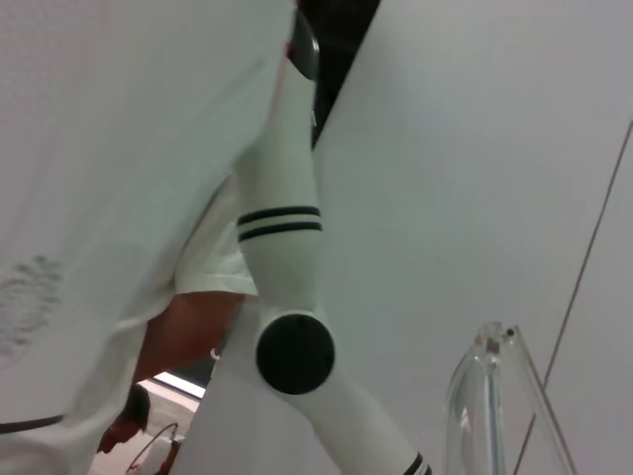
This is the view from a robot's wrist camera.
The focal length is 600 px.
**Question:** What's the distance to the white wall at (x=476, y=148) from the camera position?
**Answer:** 0.787 m

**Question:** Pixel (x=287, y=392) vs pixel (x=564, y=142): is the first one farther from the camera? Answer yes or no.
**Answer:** no

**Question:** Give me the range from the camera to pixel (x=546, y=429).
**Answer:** 0.692 m

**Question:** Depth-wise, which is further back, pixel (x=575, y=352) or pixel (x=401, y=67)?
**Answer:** pixel (x=401, y=67)

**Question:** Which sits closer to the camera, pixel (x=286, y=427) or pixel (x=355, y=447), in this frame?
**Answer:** pixel (x=355, y=447)

